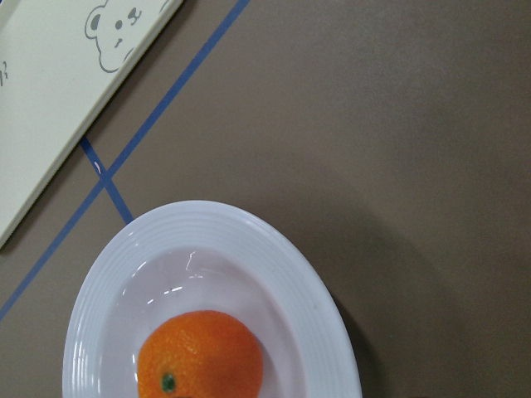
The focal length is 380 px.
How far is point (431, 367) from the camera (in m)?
0.198
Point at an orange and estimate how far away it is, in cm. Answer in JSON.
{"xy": [202, 354], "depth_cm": 20.2}
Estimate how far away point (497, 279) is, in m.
0.189
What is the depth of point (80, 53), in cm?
38.9
